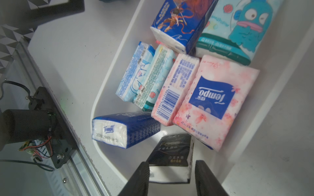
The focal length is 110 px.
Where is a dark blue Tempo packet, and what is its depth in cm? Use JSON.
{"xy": [125, 130], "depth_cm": 10.3}
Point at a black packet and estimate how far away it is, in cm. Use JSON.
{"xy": [171, 147], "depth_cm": 12.6}
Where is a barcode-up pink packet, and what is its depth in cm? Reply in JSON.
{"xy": [175, 91], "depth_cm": 11.3}
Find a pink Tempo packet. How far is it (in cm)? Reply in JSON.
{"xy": [214, 102], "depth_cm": 9.6}
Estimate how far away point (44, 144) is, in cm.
24.6
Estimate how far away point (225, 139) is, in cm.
9.6
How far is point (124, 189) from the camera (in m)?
0.066
